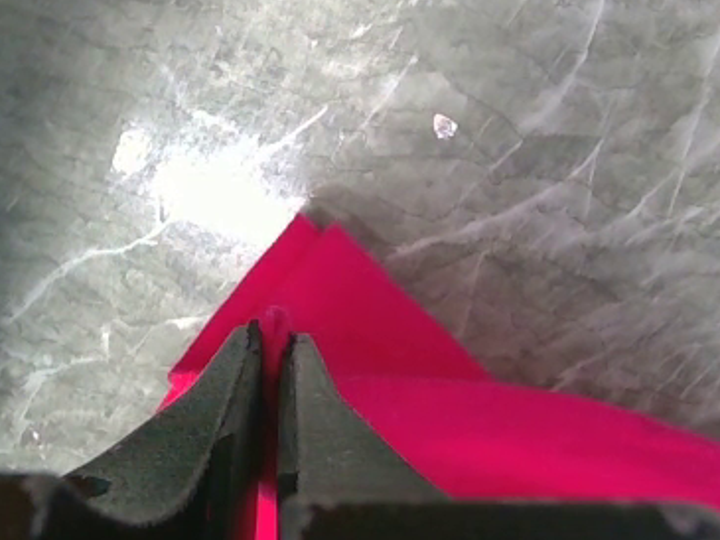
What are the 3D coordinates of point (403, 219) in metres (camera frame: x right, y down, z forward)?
(0.013, -0.015, 0.230)

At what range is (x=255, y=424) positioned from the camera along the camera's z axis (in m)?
0.098

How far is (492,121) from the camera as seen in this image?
21.8 cm

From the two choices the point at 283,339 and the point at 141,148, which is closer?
the point at 283,339

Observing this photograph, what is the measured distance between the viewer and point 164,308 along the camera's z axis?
9.76 inches

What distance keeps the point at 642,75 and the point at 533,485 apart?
12.0 centimetres

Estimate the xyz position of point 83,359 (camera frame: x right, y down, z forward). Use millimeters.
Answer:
(-94, 31, 257)

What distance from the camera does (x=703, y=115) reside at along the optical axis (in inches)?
8.37

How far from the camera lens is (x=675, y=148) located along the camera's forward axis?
0.217m

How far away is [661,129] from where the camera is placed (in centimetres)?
21.5

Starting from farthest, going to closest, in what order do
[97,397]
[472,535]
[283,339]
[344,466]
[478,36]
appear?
[97,397]
[478,36]
[283,339]
[344,466]
[472,535]

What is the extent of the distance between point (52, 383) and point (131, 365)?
31 mm

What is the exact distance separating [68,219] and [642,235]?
174mm

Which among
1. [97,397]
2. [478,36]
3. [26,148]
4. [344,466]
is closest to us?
[344,466]

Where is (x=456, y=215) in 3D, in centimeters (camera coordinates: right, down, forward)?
(2.8, -1.6, 22.8)

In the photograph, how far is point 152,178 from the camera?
0.232m

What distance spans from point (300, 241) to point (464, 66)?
0.070 meters

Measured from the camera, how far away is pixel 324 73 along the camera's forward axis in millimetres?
217

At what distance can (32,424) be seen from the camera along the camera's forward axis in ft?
0.883

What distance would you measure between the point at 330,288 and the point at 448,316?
0.123 feet

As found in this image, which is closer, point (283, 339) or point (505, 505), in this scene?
point (505, 505)

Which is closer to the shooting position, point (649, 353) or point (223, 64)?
point (223, 64)

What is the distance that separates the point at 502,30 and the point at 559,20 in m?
0.015
